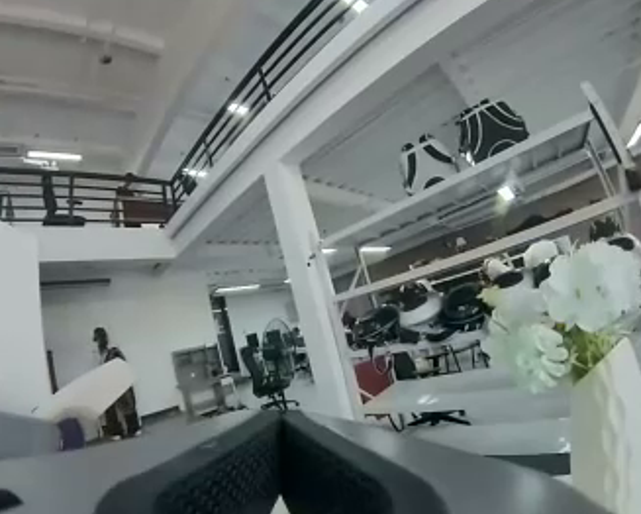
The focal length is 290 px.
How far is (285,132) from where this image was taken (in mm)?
2328

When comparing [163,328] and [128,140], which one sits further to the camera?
[128,140]

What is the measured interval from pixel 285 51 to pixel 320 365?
2876mm

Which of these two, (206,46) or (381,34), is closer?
(381,34)

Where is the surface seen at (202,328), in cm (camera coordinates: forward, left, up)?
(520.2, 220.9, -135.8)

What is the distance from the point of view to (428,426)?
2398mm

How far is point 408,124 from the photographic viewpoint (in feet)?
9.281

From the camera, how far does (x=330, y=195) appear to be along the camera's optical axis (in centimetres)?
375.2

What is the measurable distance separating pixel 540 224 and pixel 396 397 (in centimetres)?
154.7

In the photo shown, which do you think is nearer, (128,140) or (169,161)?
(128,140)

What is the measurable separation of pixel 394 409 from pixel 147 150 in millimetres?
6076

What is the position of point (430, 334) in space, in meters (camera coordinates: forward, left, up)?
(1.698, -0.659, -0.456)

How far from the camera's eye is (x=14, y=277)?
149.6cm

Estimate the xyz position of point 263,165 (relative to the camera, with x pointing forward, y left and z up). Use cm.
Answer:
(253.4, 49.5, 81.6)

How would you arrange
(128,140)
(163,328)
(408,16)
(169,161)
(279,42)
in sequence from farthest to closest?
1. (169,161)
2. (128,140)
3. (163,328)
4. (279,42)
5. (408,16)

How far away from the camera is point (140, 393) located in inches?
157.65

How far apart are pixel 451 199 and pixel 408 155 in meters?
0.409

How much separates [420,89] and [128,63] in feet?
17.678

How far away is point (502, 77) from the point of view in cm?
227.0

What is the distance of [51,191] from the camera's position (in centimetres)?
324.6

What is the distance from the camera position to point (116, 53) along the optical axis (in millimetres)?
4070

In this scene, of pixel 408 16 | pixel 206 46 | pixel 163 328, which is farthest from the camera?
pixel 163 328

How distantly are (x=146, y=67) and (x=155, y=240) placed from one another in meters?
3.703
